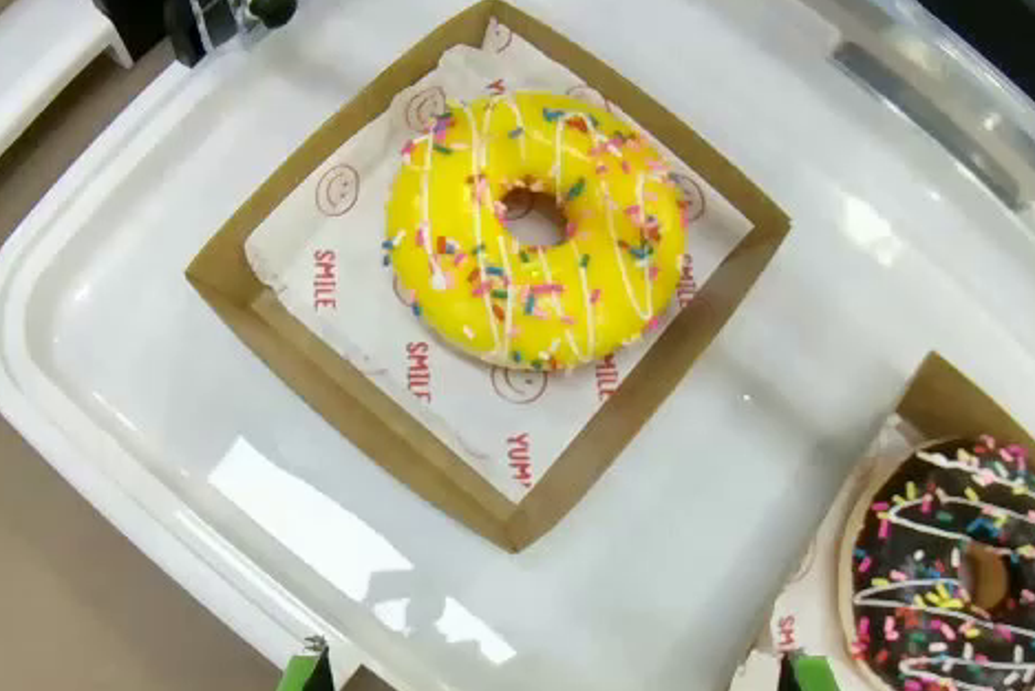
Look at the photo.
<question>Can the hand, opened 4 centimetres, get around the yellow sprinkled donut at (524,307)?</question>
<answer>no</answer>
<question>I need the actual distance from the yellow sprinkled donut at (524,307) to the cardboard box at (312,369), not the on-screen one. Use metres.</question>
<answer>about 0.069 metres</answer>
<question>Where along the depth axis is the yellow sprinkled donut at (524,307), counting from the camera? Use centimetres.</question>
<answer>about 22.7 centimetres</answer>
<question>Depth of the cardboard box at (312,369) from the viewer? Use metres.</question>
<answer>about 0.242 metres</answer>
